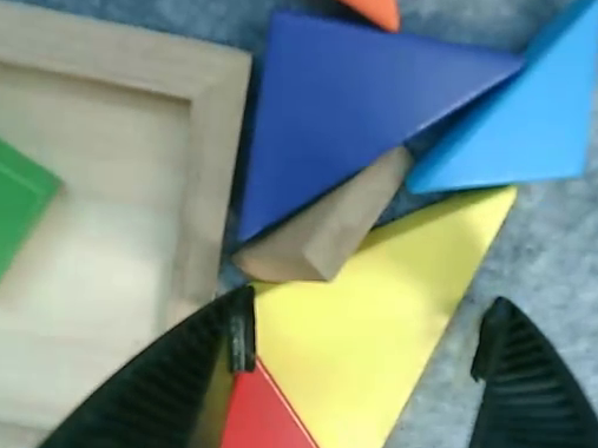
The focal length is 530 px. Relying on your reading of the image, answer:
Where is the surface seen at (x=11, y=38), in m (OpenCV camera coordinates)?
(-0.053, -0.034, 0.097)

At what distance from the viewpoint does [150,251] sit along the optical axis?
12.4 cm

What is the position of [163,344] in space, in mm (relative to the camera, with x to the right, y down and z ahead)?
(-25, 22, 98)

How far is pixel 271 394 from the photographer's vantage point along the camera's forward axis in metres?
0.132

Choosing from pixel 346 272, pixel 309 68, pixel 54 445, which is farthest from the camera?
pixel 346 272

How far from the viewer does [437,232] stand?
0.373 ft

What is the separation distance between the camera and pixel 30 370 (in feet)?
0.456

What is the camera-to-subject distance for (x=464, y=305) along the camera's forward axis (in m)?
0.129

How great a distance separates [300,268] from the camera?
10.4cm

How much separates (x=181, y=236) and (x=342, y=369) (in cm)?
5.0

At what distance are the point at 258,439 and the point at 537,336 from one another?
0.243 ft

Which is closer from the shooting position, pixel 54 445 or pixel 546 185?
pixel 54 445

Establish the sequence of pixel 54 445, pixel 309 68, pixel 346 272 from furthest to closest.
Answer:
pixel 346 272
pixel 309 68
pixel 54 445

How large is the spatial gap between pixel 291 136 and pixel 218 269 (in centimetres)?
4.1

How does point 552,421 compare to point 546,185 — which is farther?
point 546,185

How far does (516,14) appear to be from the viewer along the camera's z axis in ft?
0.331

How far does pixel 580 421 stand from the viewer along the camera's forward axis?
8.3 cm

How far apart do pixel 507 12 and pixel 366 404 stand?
9.4cm

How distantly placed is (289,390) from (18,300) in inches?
2.73

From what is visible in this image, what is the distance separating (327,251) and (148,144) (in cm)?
4.5

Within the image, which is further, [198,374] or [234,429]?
[234,429]

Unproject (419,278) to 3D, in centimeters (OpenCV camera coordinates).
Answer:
(2.7, 1.2, 11.9)

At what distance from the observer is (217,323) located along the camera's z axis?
0.351 ft
